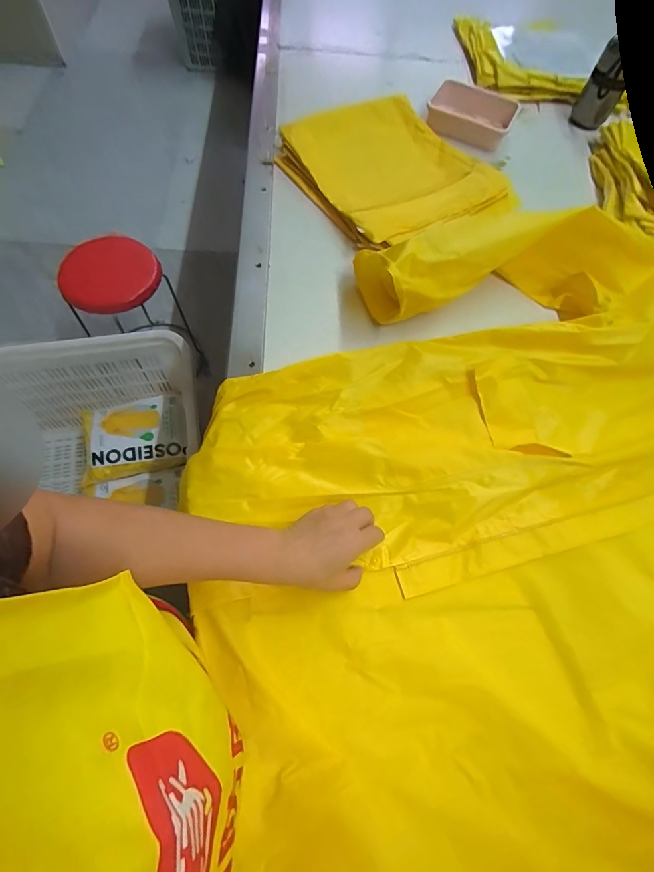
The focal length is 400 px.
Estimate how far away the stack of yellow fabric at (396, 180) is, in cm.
74.1
